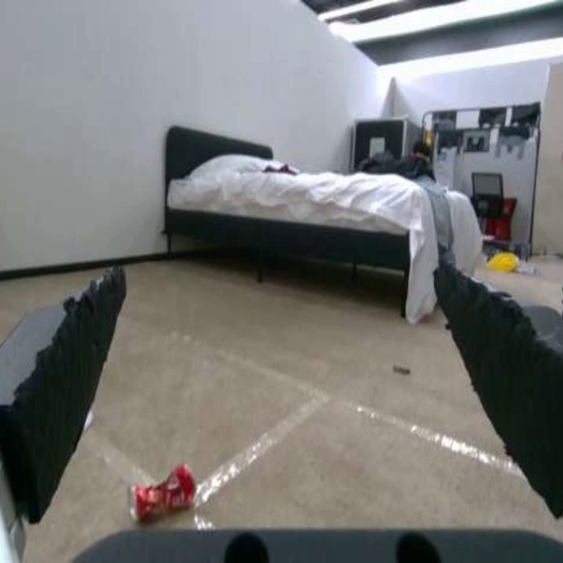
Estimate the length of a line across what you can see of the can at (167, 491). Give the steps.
Real span ≈ 12.0 cm
Endpoints: (131, 504), (195, 482)
Span in the image = √((195 − 131)² + (504 − 482)²) = 68 px
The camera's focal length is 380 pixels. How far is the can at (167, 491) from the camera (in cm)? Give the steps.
Depth = focal length × real span / span in the image = 380 × 12.0 / 68 = 67.1 cm
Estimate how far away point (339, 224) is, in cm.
222.0
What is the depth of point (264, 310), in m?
1.98
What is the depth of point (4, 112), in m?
2.19
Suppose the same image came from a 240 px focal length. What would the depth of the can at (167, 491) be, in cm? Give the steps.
Depth = focal length × real span / span in the image = 240 × 12.0 / 68 = 42.4 cm
